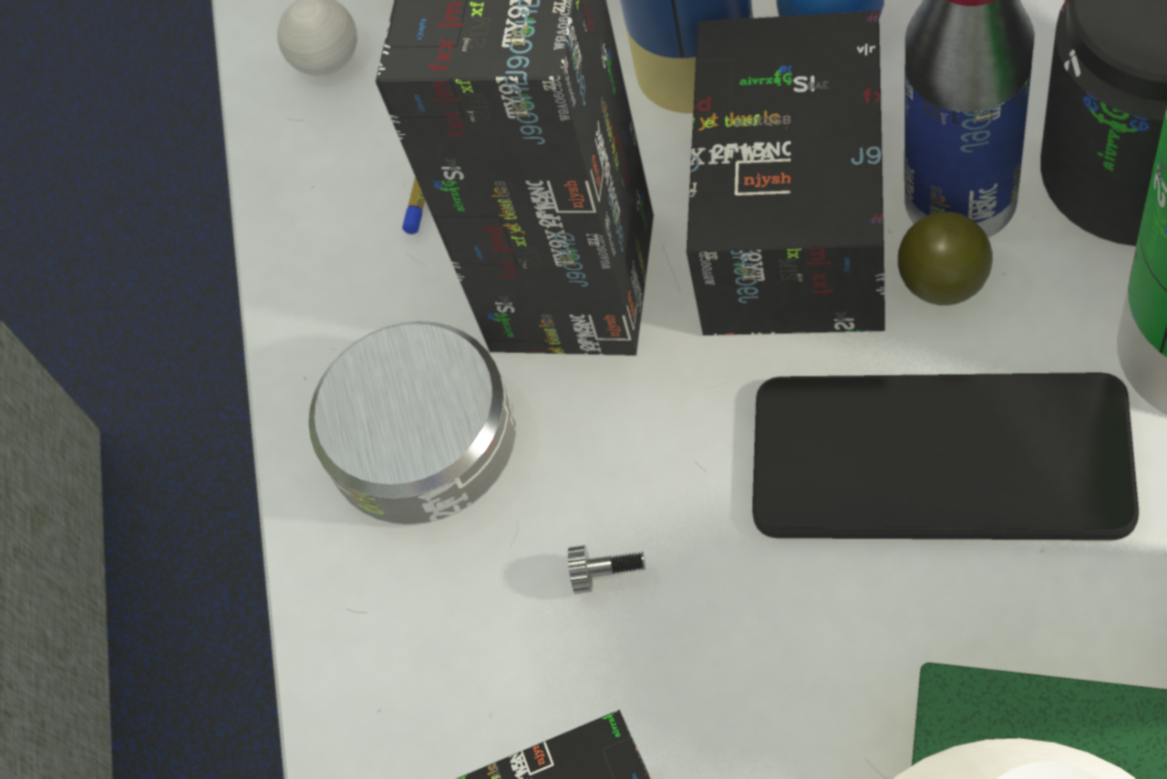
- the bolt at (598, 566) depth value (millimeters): 663
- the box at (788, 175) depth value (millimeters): 676
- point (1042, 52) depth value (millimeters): 769
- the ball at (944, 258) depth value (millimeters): 680
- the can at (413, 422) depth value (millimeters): 686
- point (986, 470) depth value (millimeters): 661
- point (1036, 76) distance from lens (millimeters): 763
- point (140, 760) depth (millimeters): 1390
